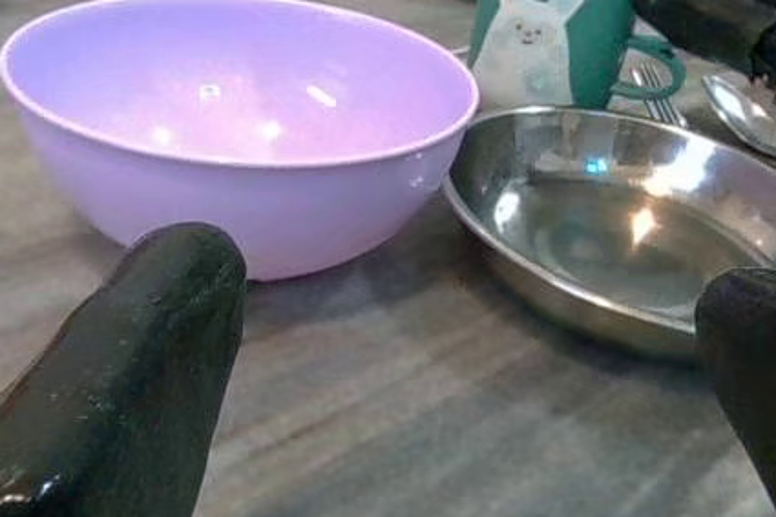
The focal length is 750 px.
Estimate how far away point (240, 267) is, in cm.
9.7
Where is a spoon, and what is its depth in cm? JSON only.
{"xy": [745, 119], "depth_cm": 41.9}
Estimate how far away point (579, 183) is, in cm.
31.2
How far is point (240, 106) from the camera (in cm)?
28.0
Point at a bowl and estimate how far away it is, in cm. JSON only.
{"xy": [296, 125], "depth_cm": 28.3}
